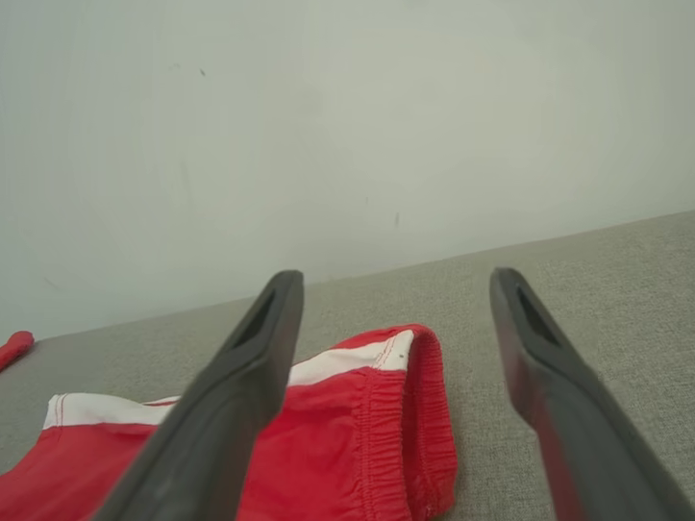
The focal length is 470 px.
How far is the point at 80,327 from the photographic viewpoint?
809mm

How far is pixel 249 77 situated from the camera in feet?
1.876

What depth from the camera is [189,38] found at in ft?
1.868

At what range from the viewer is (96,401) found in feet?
1.170

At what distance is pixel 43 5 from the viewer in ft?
1.952

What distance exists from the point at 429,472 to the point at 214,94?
521 millimetres

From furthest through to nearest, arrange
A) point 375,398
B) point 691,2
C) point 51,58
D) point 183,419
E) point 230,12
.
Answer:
1. point 51,58
2. point 230,12
3. point 691,2
4. point 375,398
5. point 183,419

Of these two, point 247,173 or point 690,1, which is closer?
point 690,1

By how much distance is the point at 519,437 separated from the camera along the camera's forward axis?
0.778 feet

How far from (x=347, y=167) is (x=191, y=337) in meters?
0.268

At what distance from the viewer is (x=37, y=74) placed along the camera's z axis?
636 millimetres

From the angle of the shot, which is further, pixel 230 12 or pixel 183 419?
pixel 230 12

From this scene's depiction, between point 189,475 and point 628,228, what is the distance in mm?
435

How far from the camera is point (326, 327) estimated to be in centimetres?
39.9

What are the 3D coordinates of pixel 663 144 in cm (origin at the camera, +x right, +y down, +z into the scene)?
(36.0, -13.2, 48.7)

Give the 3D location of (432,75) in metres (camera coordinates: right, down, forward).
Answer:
(0.096, -0.212, 0.520)

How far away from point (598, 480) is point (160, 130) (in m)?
0.659

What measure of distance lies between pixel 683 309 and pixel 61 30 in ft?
2.380

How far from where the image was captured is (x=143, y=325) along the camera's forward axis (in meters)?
0.547

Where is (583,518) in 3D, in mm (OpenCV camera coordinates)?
(32, 35, 62)

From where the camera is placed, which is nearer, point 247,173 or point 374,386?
point 374,386

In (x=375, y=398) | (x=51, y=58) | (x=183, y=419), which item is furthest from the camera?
(x=51, y=58)

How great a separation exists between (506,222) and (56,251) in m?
0.654
